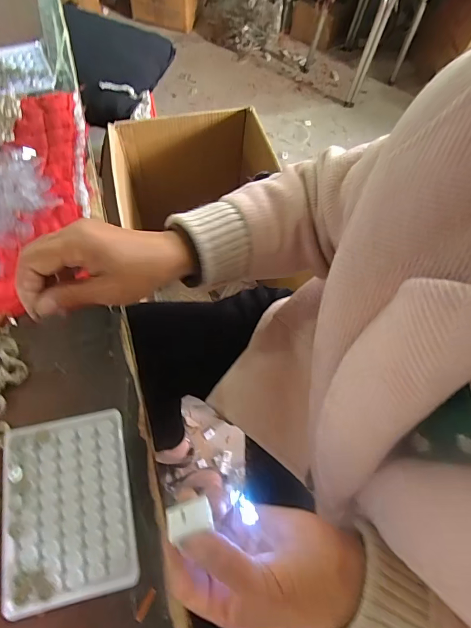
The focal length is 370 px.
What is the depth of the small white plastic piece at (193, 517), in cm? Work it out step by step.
Edges: (166, 528), (212, 511)
Real span ≈ 3.0 cm
Span in pixels = √((212 - 166)² + (528 - 511)²) = 49 px
Depth = focal length · real span / span in pixels = 370 · 3.0 / 49 = 22.7 cm
